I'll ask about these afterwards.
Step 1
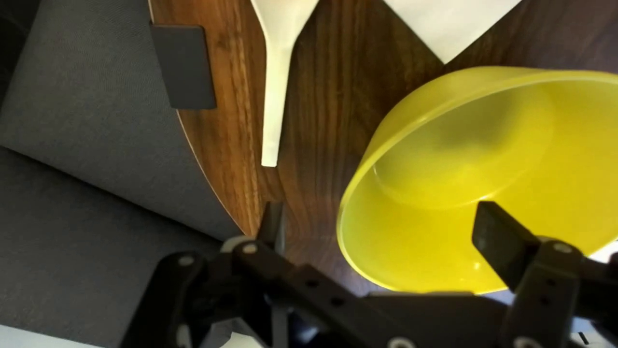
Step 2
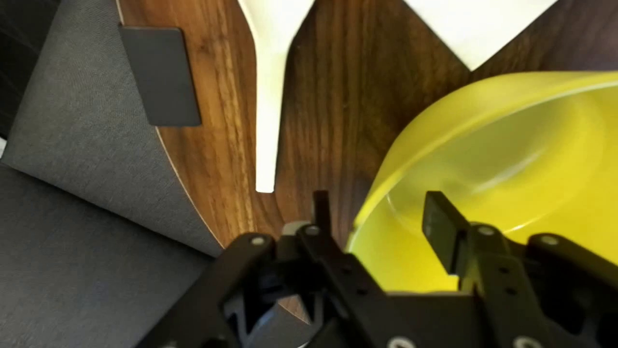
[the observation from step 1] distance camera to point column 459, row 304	0.092 metres.
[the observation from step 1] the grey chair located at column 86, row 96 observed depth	0.916 metres.
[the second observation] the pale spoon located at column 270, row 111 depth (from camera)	0.173 metres.
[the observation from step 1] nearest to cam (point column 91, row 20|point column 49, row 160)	Point column 91, row 20.
